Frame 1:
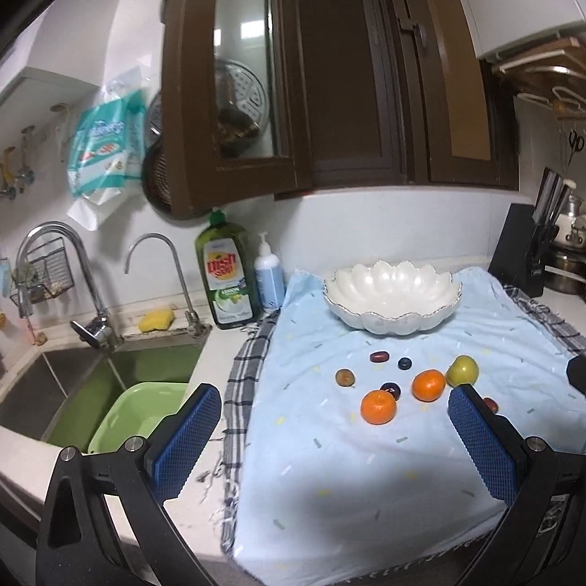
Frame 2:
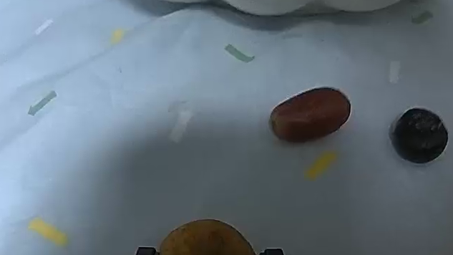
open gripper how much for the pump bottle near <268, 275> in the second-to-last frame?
about 6.2 centimeters
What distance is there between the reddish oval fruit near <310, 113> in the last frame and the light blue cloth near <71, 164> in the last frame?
about 9.1 centimeters
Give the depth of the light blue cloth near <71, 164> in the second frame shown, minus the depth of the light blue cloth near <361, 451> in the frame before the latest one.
-12.6 centimeters
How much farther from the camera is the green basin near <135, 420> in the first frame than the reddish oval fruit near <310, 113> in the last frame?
39.4 centimeters
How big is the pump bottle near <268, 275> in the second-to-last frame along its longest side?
about 17.6 centimeters
